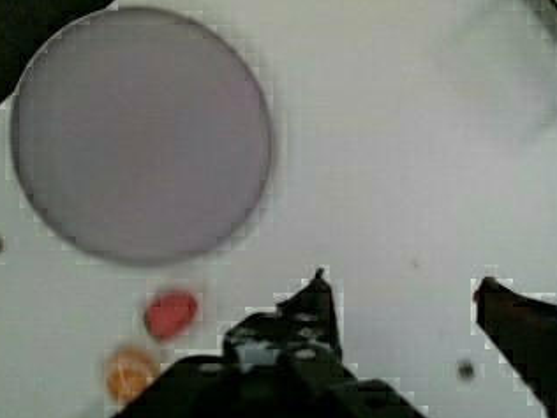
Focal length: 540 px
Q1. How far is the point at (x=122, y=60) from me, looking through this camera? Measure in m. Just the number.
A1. 0.506

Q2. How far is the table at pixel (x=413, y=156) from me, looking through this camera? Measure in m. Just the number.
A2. 0.526

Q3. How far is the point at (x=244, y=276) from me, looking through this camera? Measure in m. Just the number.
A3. 0.537

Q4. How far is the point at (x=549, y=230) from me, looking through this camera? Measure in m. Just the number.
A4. 0.517

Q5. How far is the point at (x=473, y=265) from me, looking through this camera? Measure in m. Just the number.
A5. 0.521

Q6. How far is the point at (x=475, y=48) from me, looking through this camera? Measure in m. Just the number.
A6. 0.524

